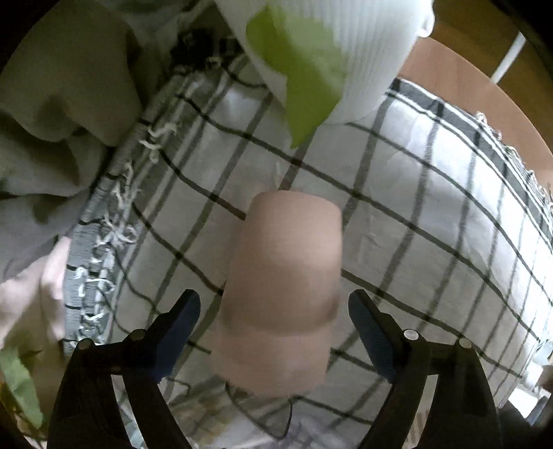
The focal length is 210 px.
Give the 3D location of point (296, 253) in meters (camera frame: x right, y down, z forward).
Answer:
(0.011, 0.009, 0.103)

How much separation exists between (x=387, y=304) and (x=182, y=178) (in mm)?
213

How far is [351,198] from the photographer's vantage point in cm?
15.7

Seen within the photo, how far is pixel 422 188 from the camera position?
0.145 m

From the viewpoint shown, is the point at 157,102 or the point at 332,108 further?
the point at 157,102

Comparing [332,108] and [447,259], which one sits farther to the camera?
[447,259]

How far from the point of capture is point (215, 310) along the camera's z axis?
168 mm

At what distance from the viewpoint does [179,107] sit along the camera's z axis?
179mm

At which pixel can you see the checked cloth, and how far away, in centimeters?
(432, 242), 14.0 centimeters

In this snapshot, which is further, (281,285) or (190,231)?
(190,231)

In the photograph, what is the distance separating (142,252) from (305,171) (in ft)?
0.576

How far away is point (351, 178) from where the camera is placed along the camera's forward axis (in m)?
0.159

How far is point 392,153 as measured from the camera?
0.502 feet

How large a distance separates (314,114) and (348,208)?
102 mm

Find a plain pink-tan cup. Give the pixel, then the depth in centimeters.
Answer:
(280,294), 9.7 centimeters

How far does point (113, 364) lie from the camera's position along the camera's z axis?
0.162ft

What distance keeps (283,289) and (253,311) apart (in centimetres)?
1.8

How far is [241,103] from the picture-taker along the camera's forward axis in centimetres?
18.1

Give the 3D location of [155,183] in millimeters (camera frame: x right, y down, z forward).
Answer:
(-122, -53, 188)
